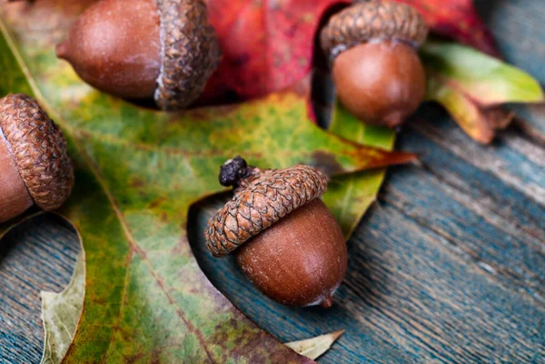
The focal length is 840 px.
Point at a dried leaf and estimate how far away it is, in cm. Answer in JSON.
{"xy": [315, 345], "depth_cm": 13.2}
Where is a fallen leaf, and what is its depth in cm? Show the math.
Position in the image: (358, 183)
Opposite edges: (348, 237), (361, 122)
Apparent size = √((361 − 348)² + (237 − 122)²) = 116 px
Actual size ≈ 2.0 cm
Depth = focal length × actual size ÷ apparent size = 840 × 2.0 ÷ 116 = 14.5 cm
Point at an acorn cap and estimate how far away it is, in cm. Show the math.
Position in the image: (261, 204)
Opposite edges: (206, 239), (316, 169)
Apparent size = √((316 − 206)² + (239 − 169)²) = 130 px
Actual size ≈ 1.9 cm
Depth = focal length × actual size ÷ apparent size = 840 × 1.9 ÷ 130 = 12.3 cm
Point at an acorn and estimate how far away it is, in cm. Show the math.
Position in the image: (281, 233)
Opposite edges: (228, 160), (331, 304)
Apparent size = √((331 − 228)² + (304 − 160)²) = 177 px
Actual size ≈ 2.7 cm
Depth = focal length × actual size ÷ apparent size = 840 × 2.7 ÷ 177 = 12.8 cm
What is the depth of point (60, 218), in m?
0.139
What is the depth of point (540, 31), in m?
0.166
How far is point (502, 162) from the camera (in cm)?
15.4
